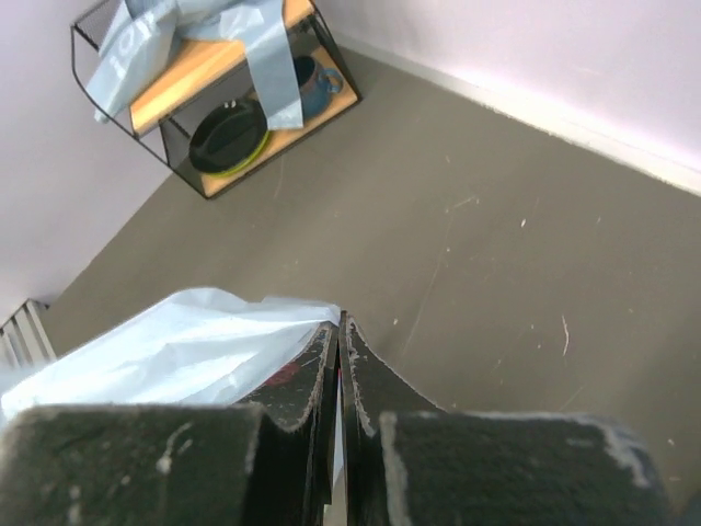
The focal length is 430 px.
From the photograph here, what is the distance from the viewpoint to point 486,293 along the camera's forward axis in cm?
48.1

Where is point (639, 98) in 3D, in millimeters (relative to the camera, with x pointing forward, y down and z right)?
(437, -174, 297)

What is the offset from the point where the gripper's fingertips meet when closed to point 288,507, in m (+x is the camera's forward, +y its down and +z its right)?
(-0.103, 0.006, -0.003)

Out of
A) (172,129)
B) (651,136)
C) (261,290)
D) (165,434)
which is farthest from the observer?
(172,129)

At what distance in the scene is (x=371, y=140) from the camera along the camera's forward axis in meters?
0.629

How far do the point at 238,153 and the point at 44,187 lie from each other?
0.321 m

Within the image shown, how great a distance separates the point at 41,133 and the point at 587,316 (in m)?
0.782

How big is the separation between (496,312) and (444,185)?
0.181m

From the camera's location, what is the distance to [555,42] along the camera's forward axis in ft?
1.490

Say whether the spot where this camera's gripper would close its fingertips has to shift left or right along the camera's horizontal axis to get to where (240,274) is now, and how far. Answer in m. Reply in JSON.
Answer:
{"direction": "left", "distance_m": 0.155}

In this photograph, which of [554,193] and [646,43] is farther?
[554,193]

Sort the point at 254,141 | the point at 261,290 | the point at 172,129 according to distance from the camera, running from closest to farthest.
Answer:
the point at 261,290, the point at 254,141, the point at 172,129

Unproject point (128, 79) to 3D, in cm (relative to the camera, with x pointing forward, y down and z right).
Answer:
(57.0, -25.1, -29.7)

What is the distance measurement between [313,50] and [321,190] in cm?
26.4

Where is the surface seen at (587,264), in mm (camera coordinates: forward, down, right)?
(453, -2, 252)

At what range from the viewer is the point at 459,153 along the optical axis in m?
0.566

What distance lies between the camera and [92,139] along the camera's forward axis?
69.1 cm

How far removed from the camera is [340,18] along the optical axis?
0.733m

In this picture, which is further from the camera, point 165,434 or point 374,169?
point 374,169

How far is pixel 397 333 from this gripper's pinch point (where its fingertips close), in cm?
36.1

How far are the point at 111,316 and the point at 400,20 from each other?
638 mm

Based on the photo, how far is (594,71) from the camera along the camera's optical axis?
1.477ft

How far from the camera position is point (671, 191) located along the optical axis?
1.479 ft

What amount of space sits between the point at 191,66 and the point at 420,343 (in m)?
0.469

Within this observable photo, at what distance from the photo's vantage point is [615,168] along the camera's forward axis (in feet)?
1.583

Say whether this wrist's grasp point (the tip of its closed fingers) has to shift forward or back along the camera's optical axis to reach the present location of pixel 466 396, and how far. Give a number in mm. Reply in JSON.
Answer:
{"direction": "forward", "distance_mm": 297}

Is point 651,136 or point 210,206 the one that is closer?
point 651,136
